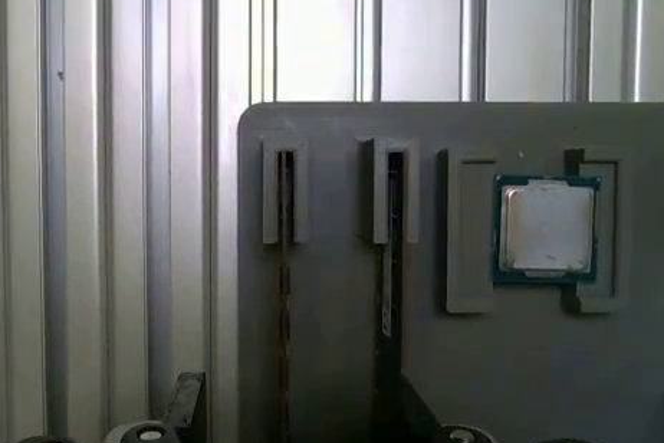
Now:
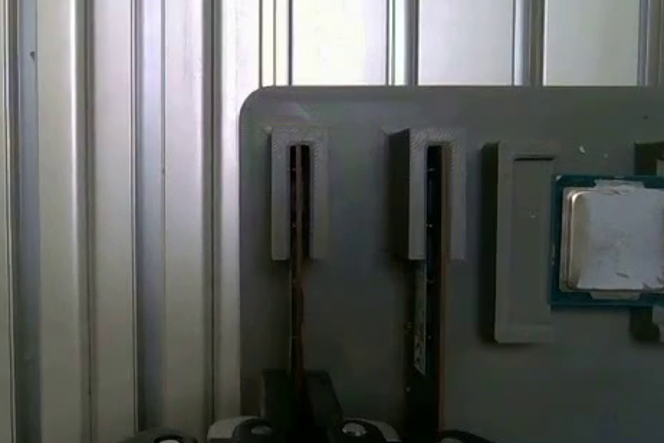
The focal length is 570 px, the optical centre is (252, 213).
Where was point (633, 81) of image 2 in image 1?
[559, 97]
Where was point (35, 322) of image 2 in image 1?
[62, 301]
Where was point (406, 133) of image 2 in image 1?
[371, 141]
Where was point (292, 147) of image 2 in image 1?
[279, 152]
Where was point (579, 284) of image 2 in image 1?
[515, 264]
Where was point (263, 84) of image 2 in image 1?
[254, 99]
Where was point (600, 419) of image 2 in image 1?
[535, 378]
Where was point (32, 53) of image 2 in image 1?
[60, 74]
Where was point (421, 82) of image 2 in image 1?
[384, 98]
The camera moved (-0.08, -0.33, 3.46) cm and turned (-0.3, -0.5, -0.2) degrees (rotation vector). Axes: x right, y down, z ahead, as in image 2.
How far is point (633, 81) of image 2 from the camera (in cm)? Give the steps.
In image 1: (559, 97)
Lens distortion: small
Without the rotation = (559, 97) rotated by (0.3, 0.5, 0.2) degrees = (566, 94)
Disparity in x = 566 - 633 = -67 px
Pixels from centre = 566 - 252 = 314 px
Depth = (focal length × move right - pixels from centre × move ahead) / disparity = (570 × (-0.08) - 314 × 3.46) / (-67) = (-45.6 - 1086.44) / (-67) = -1132.04 / (-67) = 16.9 cm
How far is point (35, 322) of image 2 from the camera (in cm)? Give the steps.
In image 1: (62, 301)
Lens distortion: small
Without the rotation = (62, 301) rotated by (0.3, 0.5, 0.2) degrees = (67, 297)
Disparity in x = 67 - 35 = 32 px
Pixels from centre = 67 - 252 = -185 px
Depth = (focal length × move right - pixels from centre × move ahead) / disparity = (570 × (-0.08) - (-185) × 3.46) / 32 = (-45.6 - (-640.1)) / 32 = 594.5 / 32 = 18.6 cm
